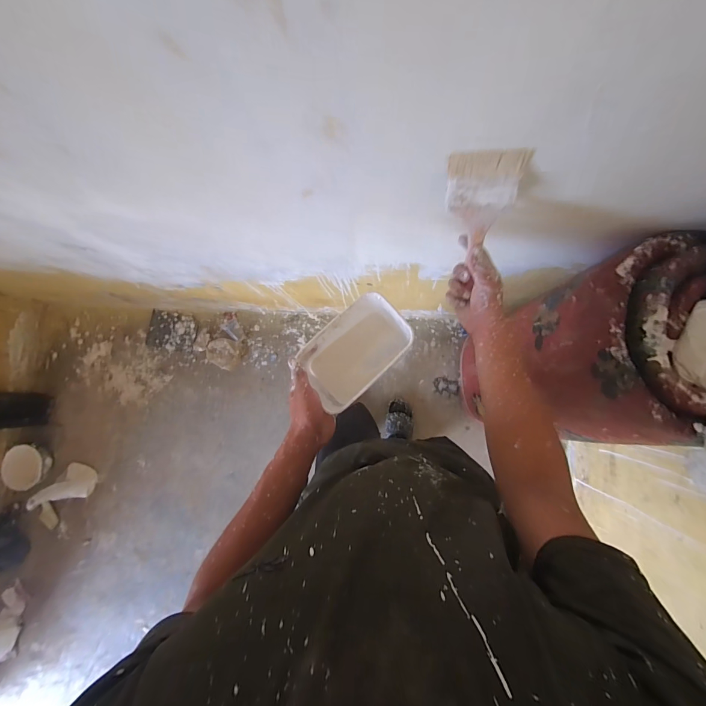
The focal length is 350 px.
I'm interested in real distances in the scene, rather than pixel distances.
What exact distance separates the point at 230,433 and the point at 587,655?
150.3 centimetres

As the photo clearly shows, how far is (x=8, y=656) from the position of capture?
1.445 metres

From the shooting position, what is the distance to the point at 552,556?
0.307m

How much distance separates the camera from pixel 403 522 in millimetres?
315

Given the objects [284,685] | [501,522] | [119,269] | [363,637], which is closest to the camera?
[284,685]

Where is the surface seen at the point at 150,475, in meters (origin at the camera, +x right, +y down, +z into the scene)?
(-0.896, 0.542, 1.534)

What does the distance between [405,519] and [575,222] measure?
84.7 cm

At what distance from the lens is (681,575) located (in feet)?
2.608

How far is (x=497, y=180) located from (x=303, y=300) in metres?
1.095

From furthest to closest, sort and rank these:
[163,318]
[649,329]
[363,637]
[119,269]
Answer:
[163,318] → [119,269] → [649,329] → [363,637]

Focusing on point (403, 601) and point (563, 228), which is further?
point (563, 228)

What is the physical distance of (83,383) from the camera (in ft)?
5.265

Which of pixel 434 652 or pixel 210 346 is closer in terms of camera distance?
pixel 434 652

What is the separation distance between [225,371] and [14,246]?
30.70 inches

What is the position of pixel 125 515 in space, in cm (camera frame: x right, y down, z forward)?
(-99.7, 71.0, 151.7)

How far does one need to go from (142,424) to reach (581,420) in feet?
5.389

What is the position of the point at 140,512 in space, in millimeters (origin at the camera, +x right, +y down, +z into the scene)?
(-930, 696, 1516)

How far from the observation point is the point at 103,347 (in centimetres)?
164.3

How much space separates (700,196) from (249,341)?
1.485 metres

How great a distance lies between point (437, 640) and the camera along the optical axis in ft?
0.654

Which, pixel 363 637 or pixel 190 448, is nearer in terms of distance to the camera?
pixel 363 637

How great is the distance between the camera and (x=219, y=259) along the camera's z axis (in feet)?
2.970

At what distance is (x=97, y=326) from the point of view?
1.706 m
